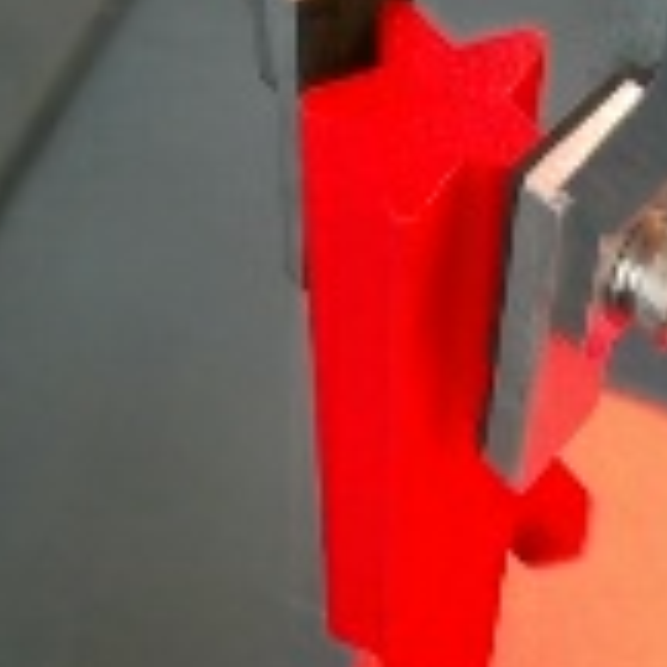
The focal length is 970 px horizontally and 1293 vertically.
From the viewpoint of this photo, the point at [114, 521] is 35.4 cm away.
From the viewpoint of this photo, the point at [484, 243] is 12.8 cm away.
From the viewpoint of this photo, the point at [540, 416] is 12.6 cm away.
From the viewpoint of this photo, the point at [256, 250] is 42.6 cm away.
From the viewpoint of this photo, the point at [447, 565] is 16.4 cm away.
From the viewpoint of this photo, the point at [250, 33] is 50.2 cm away.
